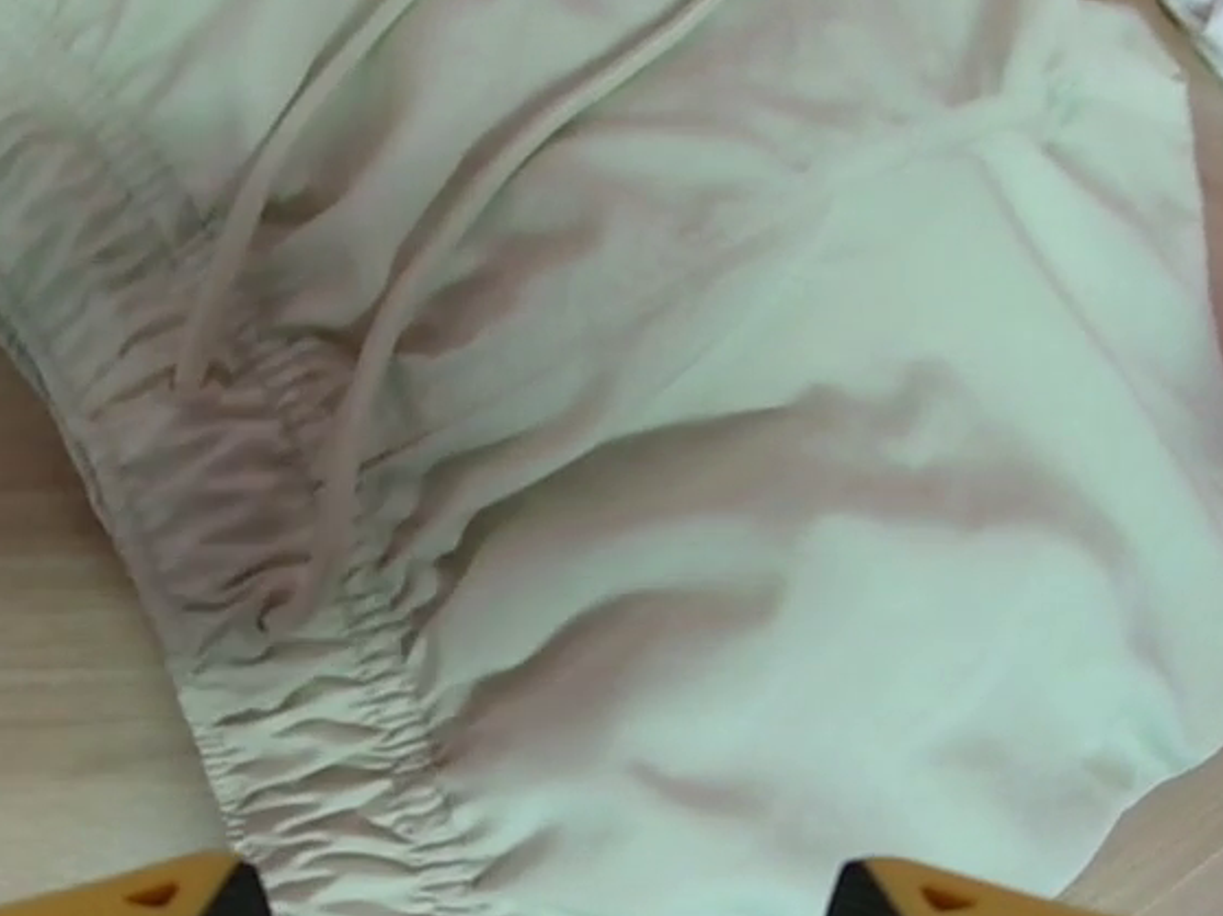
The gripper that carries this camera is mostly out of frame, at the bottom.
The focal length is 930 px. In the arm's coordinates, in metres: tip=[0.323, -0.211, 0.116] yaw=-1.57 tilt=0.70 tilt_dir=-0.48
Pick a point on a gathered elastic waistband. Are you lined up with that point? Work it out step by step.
Gathered elastic waistband: at (307, 759)
Going straight down, the gripper lands at: (391, 763)
Gap right in the picture: about -0.015 m
Gap up in the picture: about 0.001 m
Picture right, in the arm's axes = (cos(yaw), sin(yaw)) = (cos(-1.57), sin(-1.57)) = (0.001, -1.000)
Picture up, in the arm's axes = (-sin(yaw), cos(yaw)) = (1.000, 0.001)
Move = gap right * picture right + gap up * picture up = -0.015 * (0.001, -1.000) + 0.001 * (1.000, 0.001) = (0.001, 0.015) m
New position = tip + move = (0.323, -0.211) + (0.001, 0.015) = (0.324, -0.196) m
Length of the move = sqrt(0.001^2 + 0.015^2) = 0.015 m
Lined up (within 0.02 m)? 0.015 < 0.02, so yes
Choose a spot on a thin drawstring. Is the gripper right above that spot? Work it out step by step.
Thin drawstring: at (456, 209)
Going straight down, the gripper lands at: (391, 763)
Gap right in the picture: about 0.017 m
Gap up in the picture: about 0.117 m
Picture right, in the arm's axes = (cos(yaw), sin(yaw)) = (cos(-1.57), sin(-1.57)) = (0.001, -1.000)
Picture up, in the arm's axes = (-sin(yaw), cos(yaw)) = (1.000, 0.001)
Move = gap right * picture right + gap up * picture up = 0.017 * (0.001, -1.000) + 0.117 * (1.000, 0.001) = (0.117, -0.017) m
New position = tip + move = (0.323, -0.211) + (0.117, -0.017) = (0.440, -0.228) m
Length of the move = sqrt(0.117^2 + (-0.017)^2) = 0.118 m
Lined up (within 0.02 m)? 0.118 >= 0.02, so no
